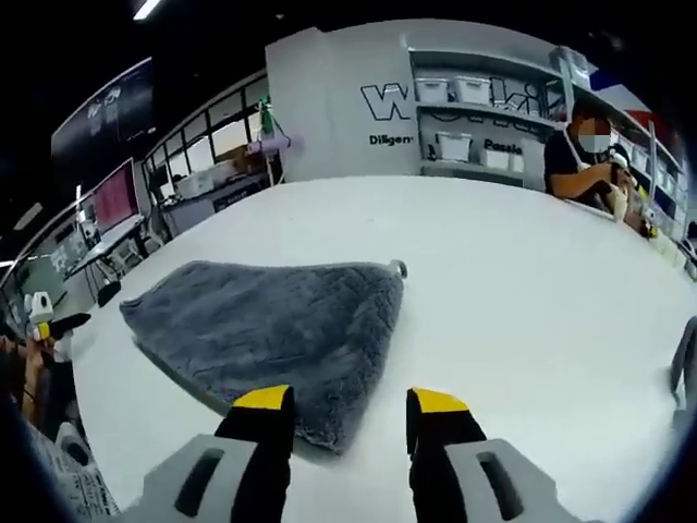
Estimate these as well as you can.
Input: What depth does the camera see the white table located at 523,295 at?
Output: It's about 22 centimetres away.
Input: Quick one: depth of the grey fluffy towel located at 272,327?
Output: 20 centimetres from the camera.
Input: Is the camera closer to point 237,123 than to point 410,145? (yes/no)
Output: no
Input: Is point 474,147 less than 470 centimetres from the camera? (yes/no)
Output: yes
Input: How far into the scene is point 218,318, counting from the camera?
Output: That's 22 centimetres.
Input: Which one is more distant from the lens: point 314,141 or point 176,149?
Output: The farther one is point 176,149.
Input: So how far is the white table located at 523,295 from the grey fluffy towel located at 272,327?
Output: About 29 centimetres apart.
